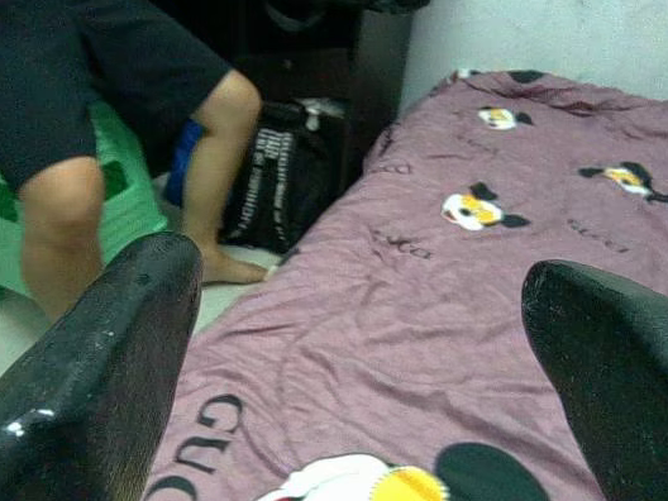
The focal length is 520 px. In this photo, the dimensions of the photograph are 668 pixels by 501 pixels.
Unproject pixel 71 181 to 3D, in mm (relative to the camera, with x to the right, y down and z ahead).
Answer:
(-371, -97, 725)

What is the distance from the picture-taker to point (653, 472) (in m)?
0.067

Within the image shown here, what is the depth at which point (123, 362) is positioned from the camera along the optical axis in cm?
6.4

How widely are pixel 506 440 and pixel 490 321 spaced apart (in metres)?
0.162

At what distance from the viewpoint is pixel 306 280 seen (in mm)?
662

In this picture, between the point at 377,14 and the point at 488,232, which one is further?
the point at 377,14

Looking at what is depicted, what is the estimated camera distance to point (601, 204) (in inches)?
34.80

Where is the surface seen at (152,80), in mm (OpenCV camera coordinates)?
(-334, -313, 941)

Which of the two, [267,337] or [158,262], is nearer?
[158,262]

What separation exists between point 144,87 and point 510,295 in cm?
73.0

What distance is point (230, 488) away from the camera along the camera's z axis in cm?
43.1

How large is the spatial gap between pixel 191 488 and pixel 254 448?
0.062 m

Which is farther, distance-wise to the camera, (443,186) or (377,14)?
(377,14)

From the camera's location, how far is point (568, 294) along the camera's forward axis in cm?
8.9

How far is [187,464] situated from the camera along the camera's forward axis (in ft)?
1.460

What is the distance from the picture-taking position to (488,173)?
3.079 feet

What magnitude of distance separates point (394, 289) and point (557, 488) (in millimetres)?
285

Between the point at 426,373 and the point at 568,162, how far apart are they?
667mm

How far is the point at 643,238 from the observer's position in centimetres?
80.0

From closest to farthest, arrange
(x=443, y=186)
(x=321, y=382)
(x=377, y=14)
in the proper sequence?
(x=321, y=382)
(x=443, y=186)
(x=377, y=14)

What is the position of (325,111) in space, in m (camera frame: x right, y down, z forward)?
(-0.020, -0.322, 1.197)

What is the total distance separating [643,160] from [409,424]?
2.799 feet

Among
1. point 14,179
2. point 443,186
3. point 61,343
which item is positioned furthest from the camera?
point 443,186
